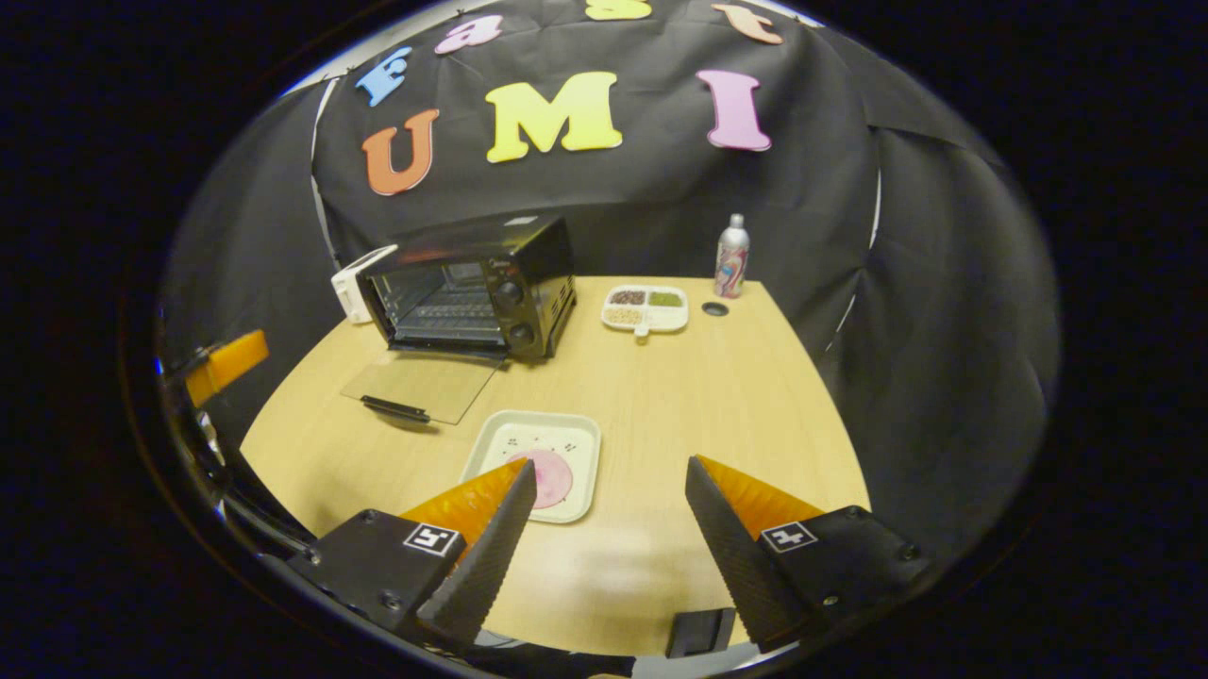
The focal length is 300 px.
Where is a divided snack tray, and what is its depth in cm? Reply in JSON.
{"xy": [639, 309], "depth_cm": 54.4}
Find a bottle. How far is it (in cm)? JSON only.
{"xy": [736, 241], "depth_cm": 51.6}
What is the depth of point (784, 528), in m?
0.066
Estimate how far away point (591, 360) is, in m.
0.452
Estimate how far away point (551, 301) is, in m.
0.452
